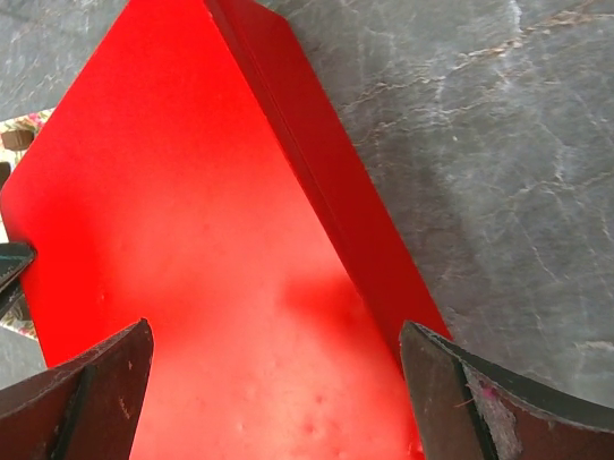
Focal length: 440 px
What's the fingertip-to-target distance if the target is the red box @ (x=216, y=284)? Report lengths in inches. Just the number. Answer: 2.0
